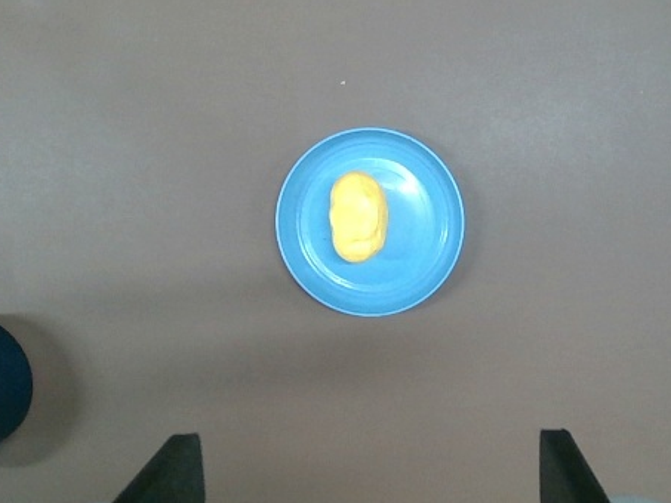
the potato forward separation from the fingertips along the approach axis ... 40.5 centimetres
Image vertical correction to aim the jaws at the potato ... Up
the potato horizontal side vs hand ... Left
